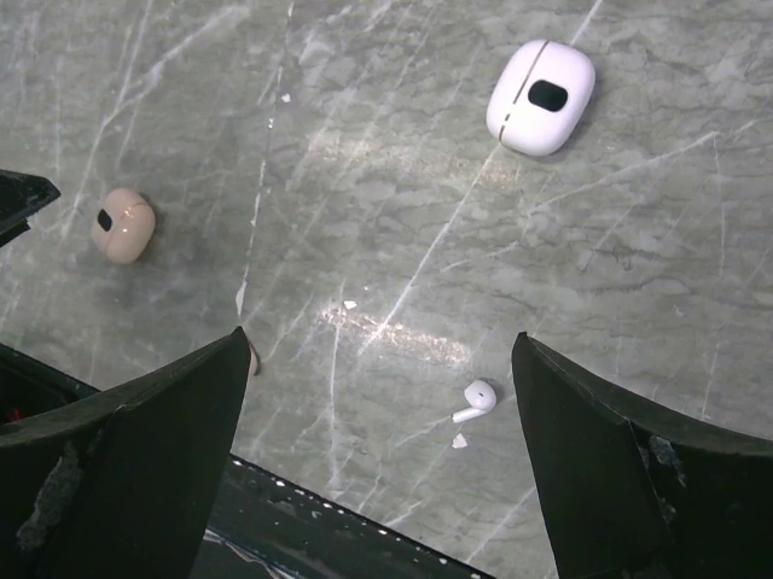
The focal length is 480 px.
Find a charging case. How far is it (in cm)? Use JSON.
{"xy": [544, 91], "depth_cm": 22.9}
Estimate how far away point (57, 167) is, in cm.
40.1
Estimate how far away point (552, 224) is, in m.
0.253
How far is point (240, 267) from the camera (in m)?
0.334
